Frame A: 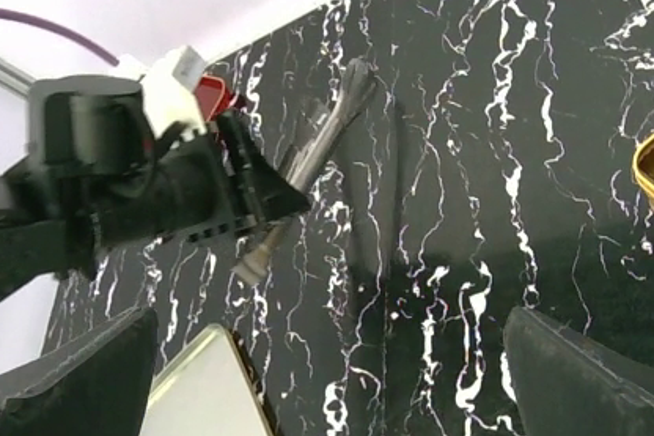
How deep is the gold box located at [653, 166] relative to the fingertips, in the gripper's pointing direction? 0.226 m
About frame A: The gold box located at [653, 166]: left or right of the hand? right
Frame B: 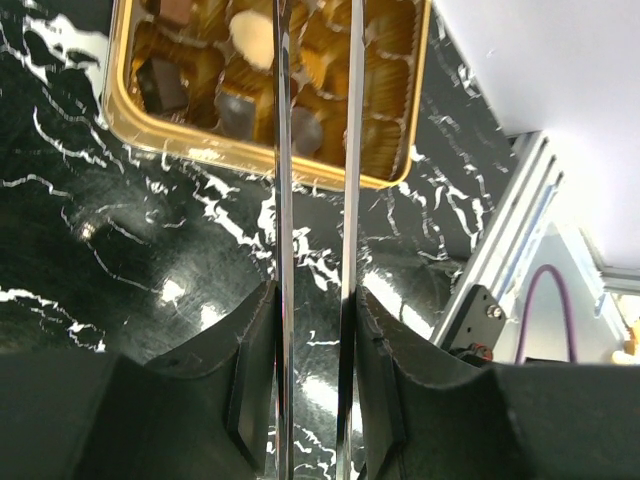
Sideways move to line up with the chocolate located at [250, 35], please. 0.040 m left
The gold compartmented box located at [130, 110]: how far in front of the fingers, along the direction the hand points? 0.072 m
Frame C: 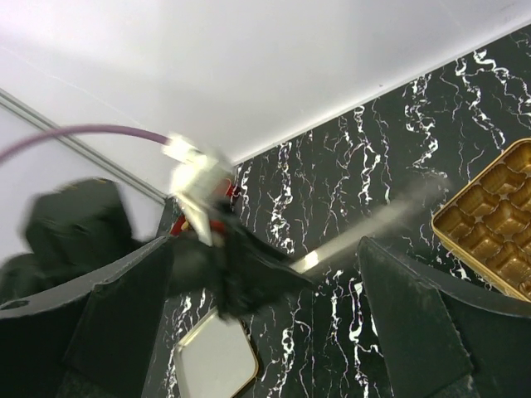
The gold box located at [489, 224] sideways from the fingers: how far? 0.311 m right
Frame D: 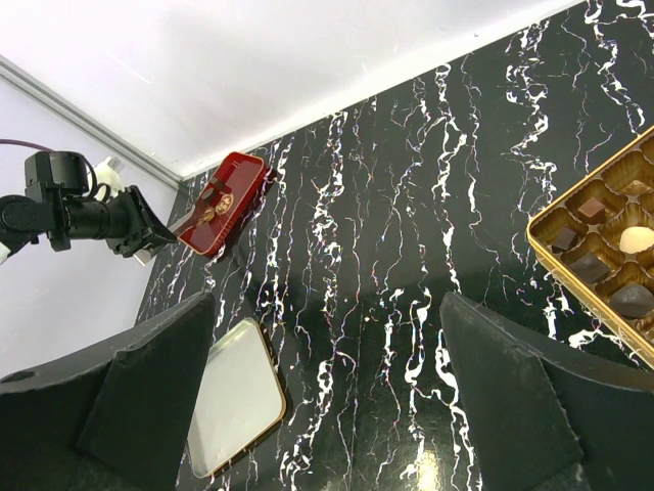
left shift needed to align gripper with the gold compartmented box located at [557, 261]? nope
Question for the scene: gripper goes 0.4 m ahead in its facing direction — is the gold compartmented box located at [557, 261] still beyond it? nope
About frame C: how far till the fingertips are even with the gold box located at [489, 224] 0.184 m
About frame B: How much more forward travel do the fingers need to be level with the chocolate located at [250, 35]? 0.155 m
